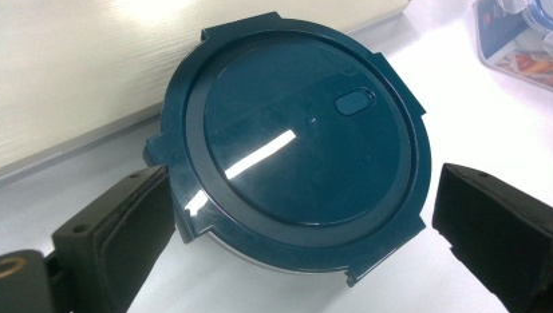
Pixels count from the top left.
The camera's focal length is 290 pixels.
Prompt: Where along the depth axis is pixel (494, 238), counting from the camera, in centimetres?
Response: The depth is 7 cm.

Prompt: How far does pixel (383, 64) lie from the point of view of this shot, in centimetres?
Response: 19 cm or so.

Prompt: Where along the depth axis is pixel (520, 42), counting from the camera, in centimetres?
Response: 29 cm, roughly.

Prompt: What depth does the camera see pixel (403, 146) at, in centimetres?
Response: Its depth is about 17 cm.

Prompt: what depth is pixel (252, 189) at
Measure in centimetres.
Response: It's about 13 cm away.

Prompt: Would you say pixel (31, 183) is behind pixel (194, 82), depth-wise, from the camera's view? (Y/N)
Response: Y.

